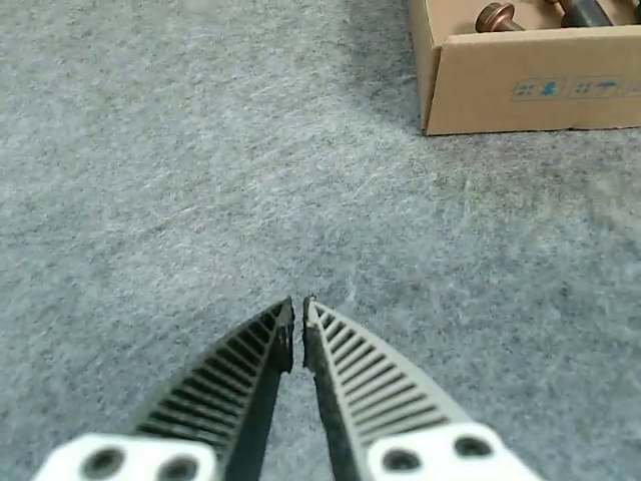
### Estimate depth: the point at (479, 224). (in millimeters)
Its depth is about 190 mm.

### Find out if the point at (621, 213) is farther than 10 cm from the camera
yep

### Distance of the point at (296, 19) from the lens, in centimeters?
26.3 cm or so.

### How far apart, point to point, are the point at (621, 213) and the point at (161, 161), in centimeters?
20.7 cm

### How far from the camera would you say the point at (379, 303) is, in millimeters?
178 mm, roughly.

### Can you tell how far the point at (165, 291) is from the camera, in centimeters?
Its depth is about 19.2 cm.

